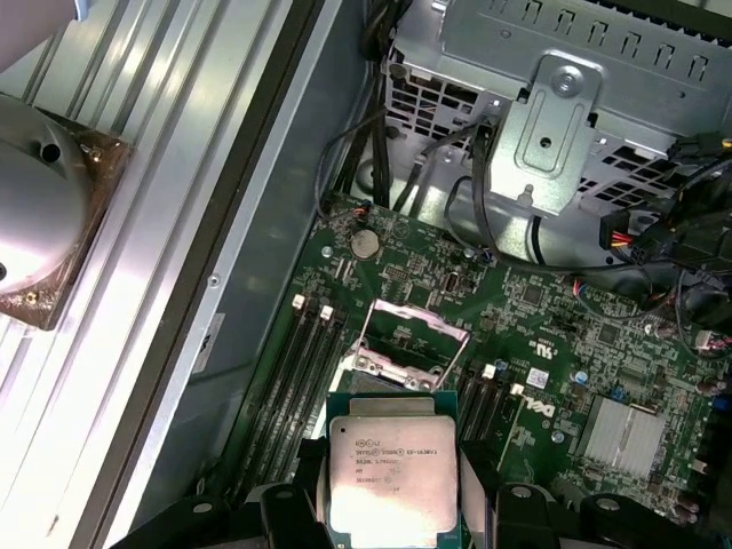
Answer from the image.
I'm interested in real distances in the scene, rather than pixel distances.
For the log: distance between the spot at pixel [47, 287] and the spot at pixel [149, 204]? -> 9.4 cm
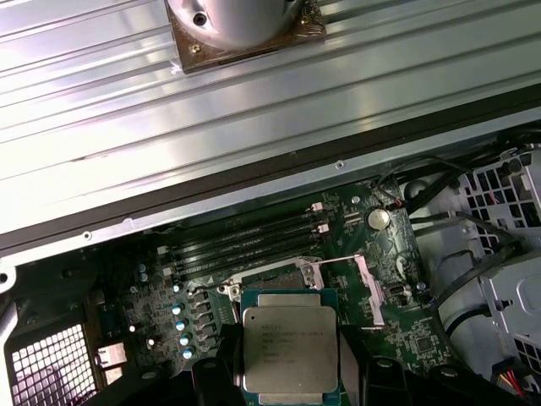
For the log: distance between the spot at pixel [15, 172] and the spot at pixel [124, 192]? -> 11.5 cm
